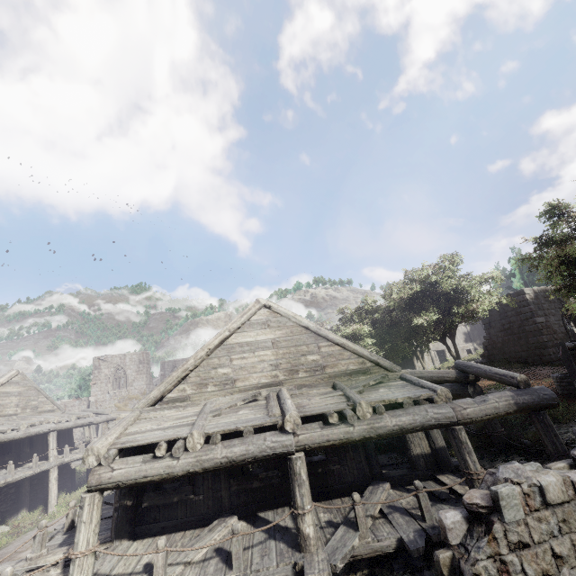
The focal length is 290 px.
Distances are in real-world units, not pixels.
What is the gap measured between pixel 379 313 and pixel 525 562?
19.1 meters

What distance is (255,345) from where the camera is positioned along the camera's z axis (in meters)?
9.80

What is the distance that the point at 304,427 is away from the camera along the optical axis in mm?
7051

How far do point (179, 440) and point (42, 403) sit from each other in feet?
72.2

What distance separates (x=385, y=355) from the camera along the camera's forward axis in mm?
23375

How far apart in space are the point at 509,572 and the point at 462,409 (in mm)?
3333

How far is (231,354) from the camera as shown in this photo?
967 centimetres

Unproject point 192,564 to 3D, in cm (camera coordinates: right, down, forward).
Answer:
(-206, 593, 618)

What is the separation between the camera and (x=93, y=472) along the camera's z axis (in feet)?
20.6

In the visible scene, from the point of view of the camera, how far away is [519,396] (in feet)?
24.8

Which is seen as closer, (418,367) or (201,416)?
(201,416)

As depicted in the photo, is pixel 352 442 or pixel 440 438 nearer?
pixel 352 442

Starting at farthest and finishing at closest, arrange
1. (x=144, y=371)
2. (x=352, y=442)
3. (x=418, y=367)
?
(x=144, y=371) → (x=418, y=367) → (x=352, y=442)

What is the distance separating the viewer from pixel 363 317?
73.0 feet

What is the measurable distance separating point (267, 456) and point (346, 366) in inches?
166

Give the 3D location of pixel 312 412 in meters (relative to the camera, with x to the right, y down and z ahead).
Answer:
(0.63, 3.16, 7.30)

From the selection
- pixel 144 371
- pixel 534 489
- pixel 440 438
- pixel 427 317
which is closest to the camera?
pixel 534 489

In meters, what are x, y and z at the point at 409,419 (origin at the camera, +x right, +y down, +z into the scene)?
(3.01, 3.28, 7.16)

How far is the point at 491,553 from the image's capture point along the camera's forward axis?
4477mm

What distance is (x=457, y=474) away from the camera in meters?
8.44

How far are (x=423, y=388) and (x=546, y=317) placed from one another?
18036 mm

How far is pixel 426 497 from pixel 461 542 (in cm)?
189
